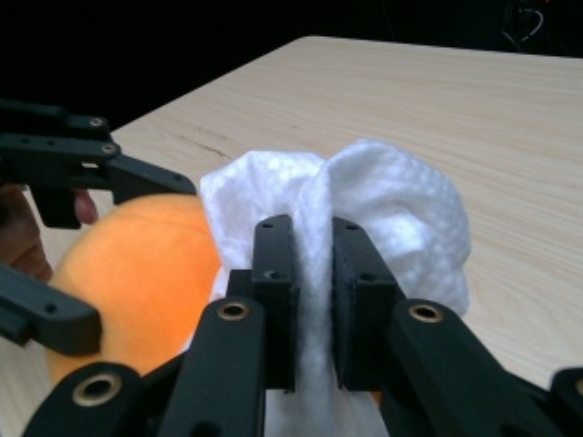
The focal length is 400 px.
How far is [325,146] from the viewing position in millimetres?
391

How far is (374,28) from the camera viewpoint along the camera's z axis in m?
1.47

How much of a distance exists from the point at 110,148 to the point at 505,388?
0.16m

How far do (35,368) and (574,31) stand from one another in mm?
2113

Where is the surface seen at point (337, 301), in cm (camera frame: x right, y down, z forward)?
(0.9, 1.7, 8.3)

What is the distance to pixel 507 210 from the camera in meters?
0.28

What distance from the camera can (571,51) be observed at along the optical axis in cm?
170.2

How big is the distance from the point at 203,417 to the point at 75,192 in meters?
0.17

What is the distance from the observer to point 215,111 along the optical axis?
0.51 meters

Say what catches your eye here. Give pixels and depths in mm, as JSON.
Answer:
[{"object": "wipe", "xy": [363, 208], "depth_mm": 107}]

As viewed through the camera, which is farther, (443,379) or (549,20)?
(549,20)

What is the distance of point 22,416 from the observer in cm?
21.8

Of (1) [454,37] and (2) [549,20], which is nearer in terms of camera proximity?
(1) [454,37]

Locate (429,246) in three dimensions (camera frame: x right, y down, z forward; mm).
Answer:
(35, 7, 103)

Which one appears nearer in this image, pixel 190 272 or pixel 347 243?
pixel 347 243

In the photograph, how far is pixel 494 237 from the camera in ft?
0.88

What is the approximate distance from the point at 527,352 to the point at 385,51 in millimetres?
471

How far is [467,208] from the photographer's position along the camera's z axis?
0.29 metres
